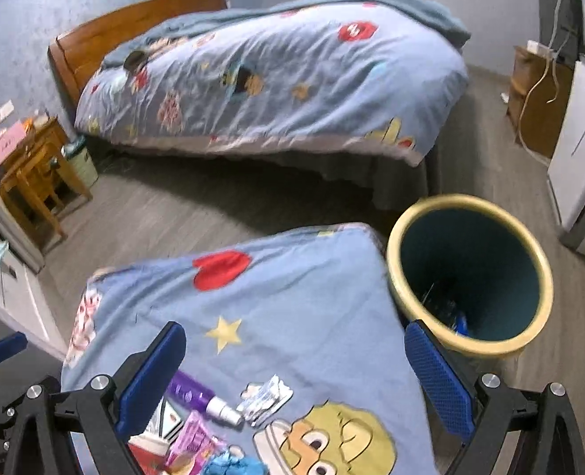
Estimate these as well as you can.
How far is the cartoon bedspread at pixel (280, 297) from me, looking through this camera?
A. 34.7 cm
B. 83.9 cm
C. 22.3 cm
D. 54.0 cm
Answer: A
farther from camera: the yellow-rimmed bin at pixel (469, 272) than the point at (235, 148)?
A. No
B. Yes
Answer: A
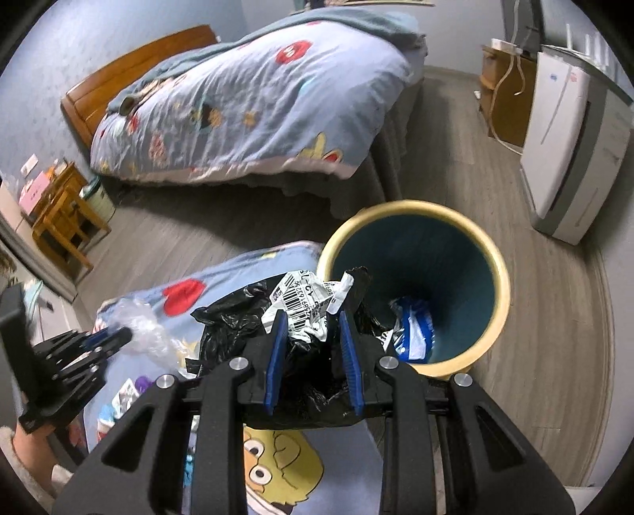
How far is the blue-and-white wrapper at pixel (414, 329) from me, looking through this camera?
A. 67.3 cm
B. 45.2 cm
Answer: B
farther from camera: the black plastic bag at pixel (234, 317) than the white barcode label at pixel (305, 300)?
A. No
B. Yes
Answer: B
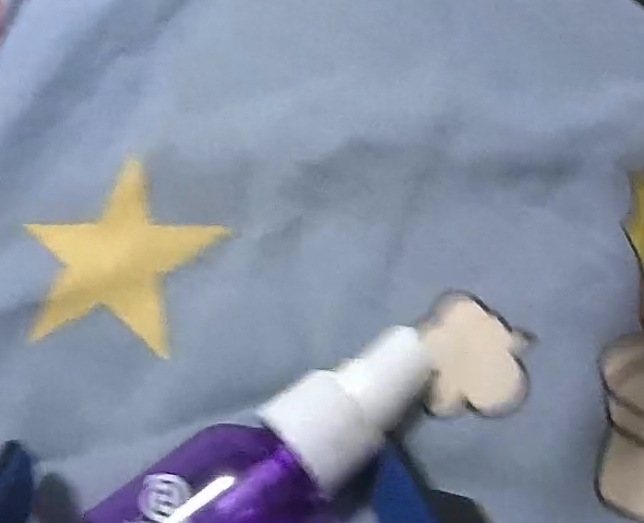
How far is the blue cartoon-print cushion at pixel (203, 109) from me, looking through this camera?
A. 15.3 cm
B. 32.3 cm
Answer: A
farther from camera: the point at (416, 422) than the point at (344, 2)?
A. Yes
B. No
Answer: B
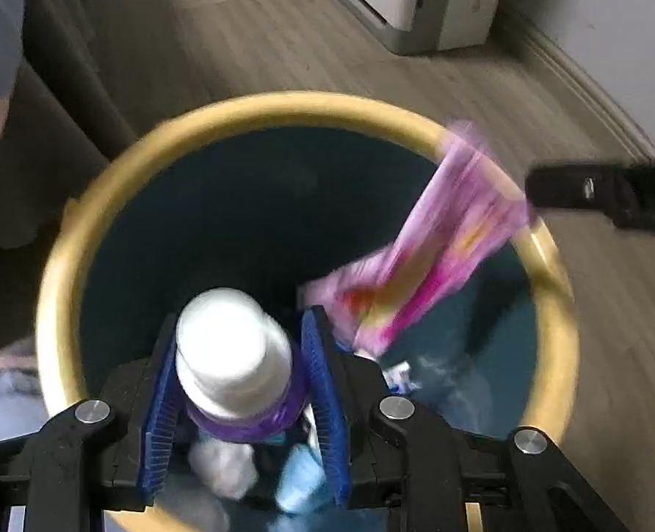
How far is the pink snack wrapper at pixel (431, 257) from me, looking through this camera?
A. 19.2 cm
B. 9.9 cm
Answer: A
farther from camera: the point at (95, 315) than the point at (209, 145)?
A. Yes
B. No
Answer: B
